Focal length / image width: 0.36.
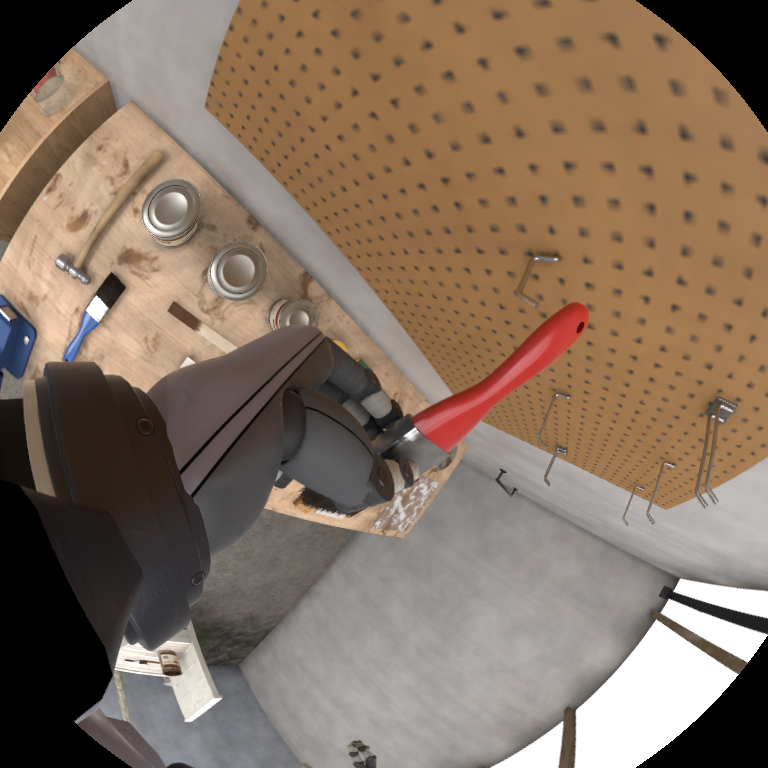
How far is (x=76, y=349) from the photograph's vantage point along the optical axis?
308 millimetres

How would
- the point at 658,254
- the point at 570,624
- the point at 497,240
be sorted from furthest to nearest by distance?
the point at 570,624 > the point at 497,240 > the point at 658,254

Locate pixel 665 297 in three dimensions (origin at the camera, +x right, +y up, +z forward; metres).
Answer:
(0.203, 0.062, 0.118)

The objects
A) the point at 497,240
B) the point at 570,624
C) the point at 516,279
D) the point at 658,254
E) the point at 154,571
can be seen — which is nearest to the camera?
the point at 154,571

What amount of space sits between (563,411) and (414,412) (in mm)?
692

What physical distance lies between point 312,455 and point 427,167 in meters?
0.222

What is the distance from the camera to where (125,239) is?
1.071 feet

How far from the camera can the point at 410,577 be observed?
197.5 centimetres

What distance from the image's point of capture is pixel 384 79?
0.349 feet

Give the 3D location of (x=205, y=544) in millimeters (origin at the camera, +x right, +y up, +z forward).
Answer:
(-35, -32, 40)

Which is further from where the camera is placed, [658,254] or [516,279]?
[516,279]

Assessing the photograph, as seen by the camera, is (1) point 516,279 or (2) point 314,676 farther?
(2) point 314,676

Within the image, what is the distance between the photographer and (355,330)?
0.764 meters

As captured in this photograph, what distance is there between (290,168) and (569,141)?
30.3 centimetres

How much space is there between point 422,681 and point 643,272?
2.805 meters

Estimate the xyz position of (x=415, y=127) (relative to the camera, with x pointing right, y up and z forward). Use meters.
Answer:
(0.023, 0.187, 0.139)

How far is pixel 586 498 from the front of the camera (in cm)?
77.7

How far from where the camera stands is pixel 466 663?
4.203 feet

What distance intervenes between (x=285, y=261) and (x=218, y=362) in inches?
24.22

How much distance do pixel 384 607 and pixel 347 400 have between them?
2638 mm

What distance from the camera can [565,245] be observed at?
157 millimetres

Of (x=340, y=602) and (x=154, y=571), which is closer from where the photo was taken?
(x=154, y=571)

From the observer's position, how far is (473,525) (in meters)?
1.968
